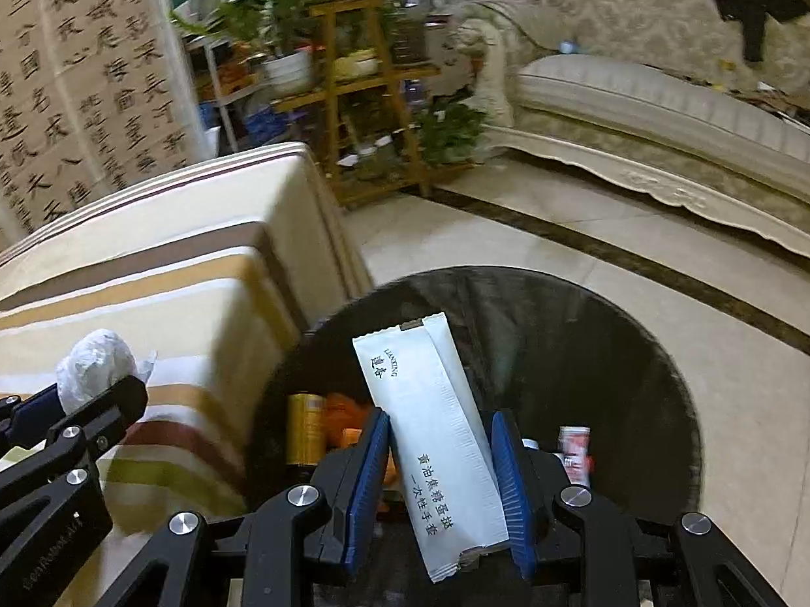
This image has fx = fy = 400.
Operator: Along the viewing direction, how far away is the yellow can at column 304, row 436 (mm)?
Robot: about 239 mm
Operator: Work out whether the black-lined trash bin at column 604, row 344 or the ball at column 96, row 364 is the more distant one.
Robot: the black-lined trash bin
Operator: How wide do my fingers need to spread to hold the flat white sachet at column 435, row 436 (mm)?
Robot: about 27 mm
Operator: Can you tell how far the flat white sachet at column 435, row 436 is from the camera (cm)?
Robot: about 11.7 cm
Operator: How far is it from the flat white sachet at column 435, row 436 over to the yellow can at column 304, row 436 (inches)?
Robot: about 6.1 in
